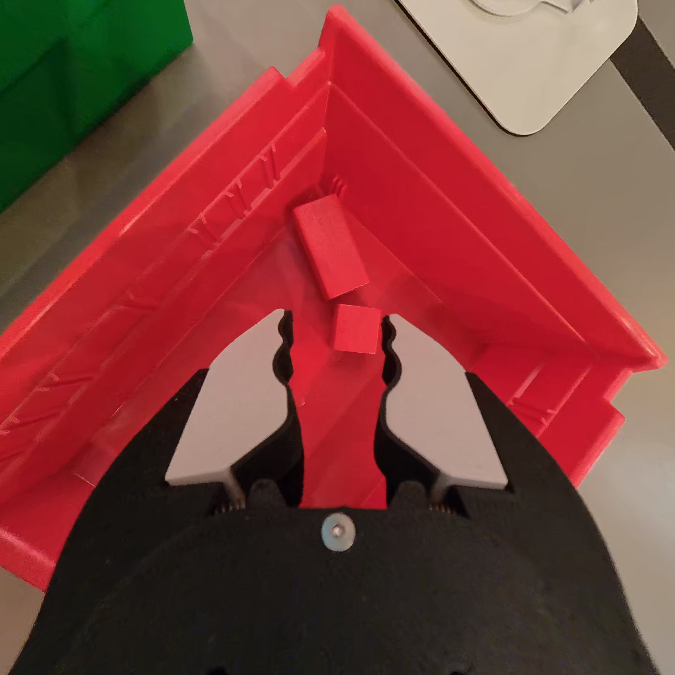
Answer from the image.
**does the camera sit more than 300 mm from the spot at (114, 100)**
no

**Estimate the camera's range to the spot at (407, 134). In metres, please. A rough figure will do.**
about 0.13 m

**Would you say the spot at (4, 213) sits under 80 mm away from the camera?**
no

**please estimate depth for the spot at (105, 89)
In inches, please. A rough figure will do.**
about 7 in

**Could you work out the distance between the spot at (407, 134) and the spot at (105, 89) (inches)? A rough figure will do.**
about 7 in

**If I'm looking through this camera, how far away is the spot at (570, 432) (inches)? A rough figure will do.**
about 6 in

